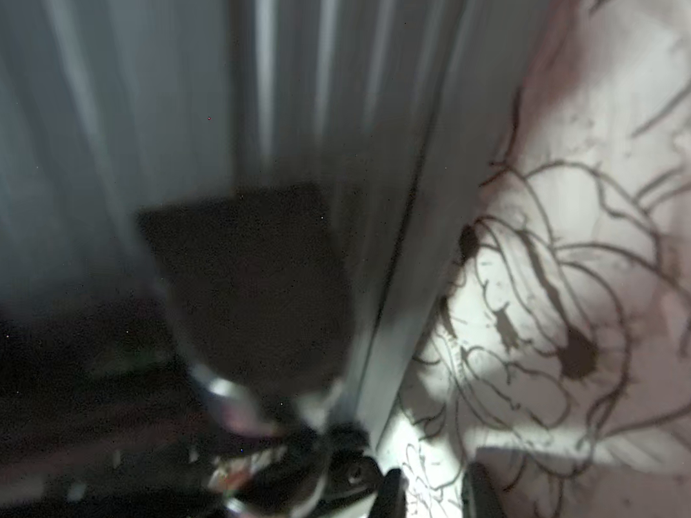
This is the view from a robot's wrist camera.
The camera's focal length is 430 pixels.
nearer the camera? pixel (x=627, y=466) or pixel (x=468, y=428)
Options: pixel (x=627, y=466) | pixel (x=468, y=428)

pixel (x=627, y=466)

Could you work out the distance between pixel (x=604, y=450) and pixel (x=493, y=325)?
Options: 27 mm | 42 mm

27 mm

depth check: pixel (x=468, y=412) beyond pixel (x=604, y=450)?
Options: Yes | No

Yes

Find which of pixel (x=675, y=486) and pixel (x=493, y=325) lies farther from the camera.
Options: pixel (x=493, y=325) | pixel (x=675, y=486)

pixel (x=493, y=325)

